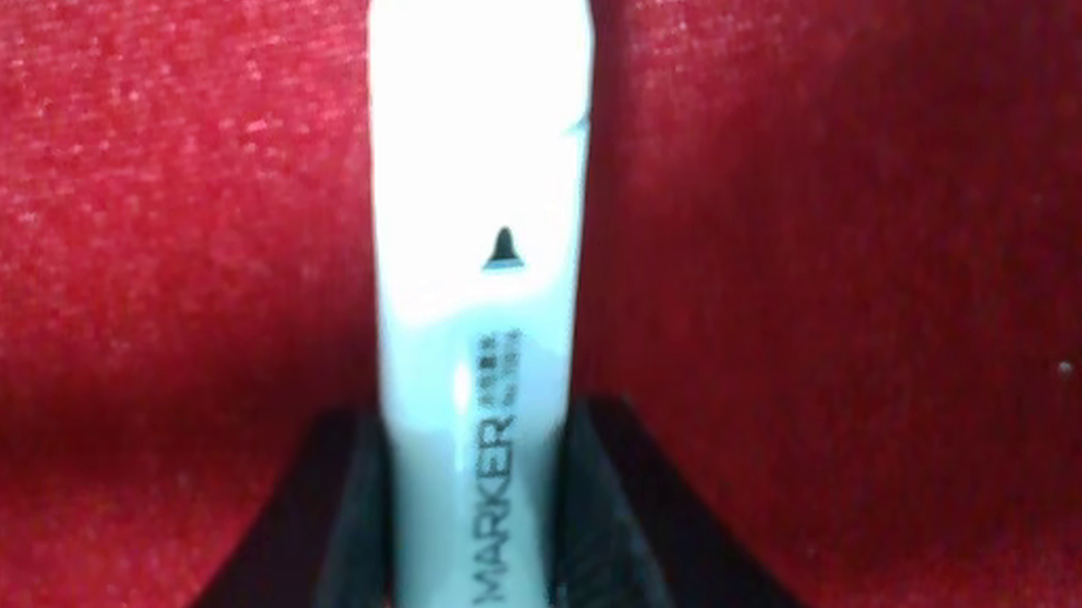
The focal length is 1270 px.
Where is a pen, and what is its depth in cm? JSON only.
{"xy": [487, 95], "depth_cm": 9.2}
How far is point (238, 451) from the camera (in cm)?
11.0
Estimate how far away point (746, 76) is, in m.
0.108
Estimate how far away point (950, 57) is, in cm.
10.9
